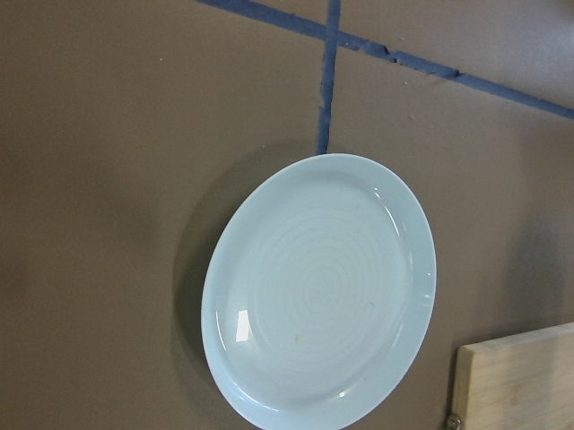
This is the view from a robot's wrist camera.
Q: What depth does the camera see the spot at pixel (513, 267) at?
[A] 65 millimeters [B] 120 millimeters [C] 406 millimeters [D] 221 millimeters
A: [C] 406 millimeters
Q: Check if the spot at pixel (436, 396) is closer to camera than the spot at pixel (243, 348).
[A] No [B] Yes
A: [A] No
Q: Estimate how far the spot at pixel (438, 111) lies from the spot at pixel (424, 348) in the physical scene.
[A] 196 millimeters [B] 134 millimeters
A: [A] 196 millimeters
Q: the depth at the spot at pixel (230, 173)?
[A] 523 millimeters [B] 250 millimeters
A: [B] 250 millimeters
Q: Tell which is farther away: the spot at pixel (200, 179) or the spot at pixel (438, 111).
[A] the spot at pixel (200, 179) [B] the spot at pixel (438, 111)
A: [B] the spot at pixel (438, 111)
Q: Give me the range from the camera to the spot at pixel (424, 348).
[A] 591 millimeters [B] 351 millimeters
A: [B] 351 millimeters
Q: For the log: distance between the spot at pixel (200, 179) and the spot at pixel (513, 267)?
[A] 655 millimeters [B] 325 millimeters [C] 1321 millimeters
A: [B] 325 millimeters
